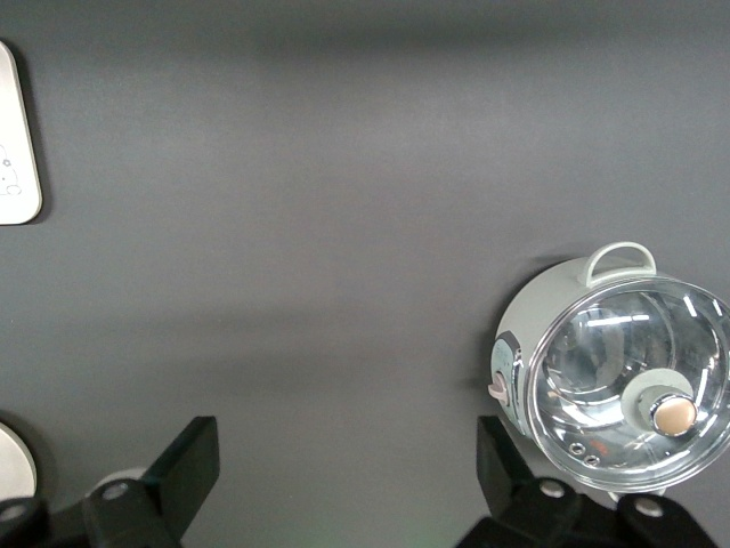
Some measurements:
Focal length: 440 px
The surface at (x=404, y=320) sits 23 inches from the camera.
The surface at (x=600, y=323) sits 21 inches from the camera.
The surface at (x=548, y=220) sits 22 inches from the camera.
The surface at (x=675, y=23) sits 20 inches from the camera.
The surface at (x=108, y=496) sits 4 inches from the camera.
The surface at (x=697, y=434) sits 19 inches from the camera.
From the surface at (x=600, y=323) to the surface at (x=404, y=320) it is 10 inches.
